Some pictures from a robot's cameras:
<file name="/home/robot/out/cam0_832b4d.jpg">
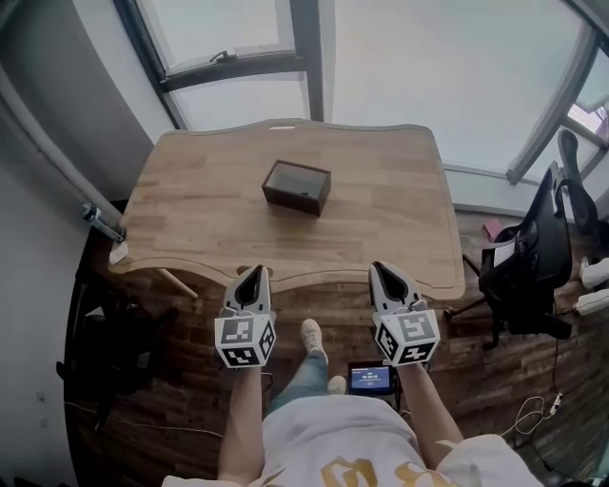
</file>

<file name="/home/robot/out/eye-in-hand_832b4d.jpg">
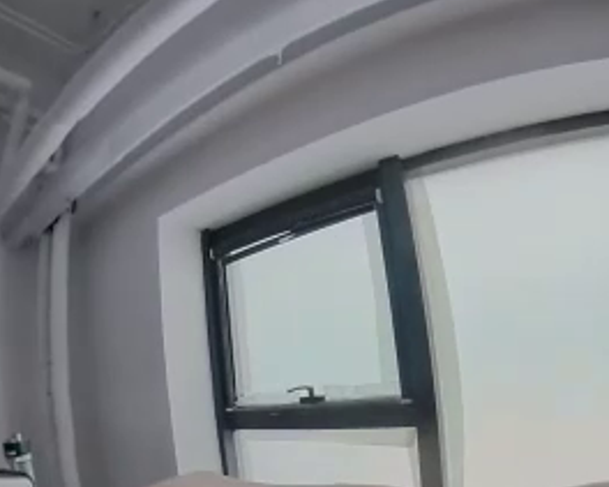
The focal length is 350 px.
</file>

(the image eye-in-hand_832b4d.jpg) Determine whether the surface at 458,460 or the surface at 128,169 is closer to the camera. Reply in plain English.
Going with the surface at 458,460.
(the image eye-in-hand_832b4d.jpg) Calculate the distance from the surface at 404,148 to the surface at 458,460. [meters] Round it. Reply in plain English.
It comes to 1.1 m.
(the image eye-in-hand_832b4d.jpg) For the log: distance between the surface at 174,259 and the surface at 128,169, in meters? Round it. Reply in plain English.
Straight line: 0.5 m.
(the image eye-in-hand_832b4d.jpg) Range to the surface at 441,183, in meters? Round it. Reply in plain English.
1.3 m.
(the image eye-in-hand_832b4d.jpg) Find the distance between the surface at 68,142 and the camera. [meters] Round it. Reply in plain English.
It's about 1.5 m away.
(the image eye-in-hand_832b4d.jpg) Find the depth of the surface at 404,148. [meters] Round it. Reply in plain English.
1.3 m, roughly.
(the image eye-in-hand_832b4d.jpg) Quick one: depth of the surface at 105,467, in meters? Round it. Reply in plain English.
It's roughly 1.4 m from the lens.
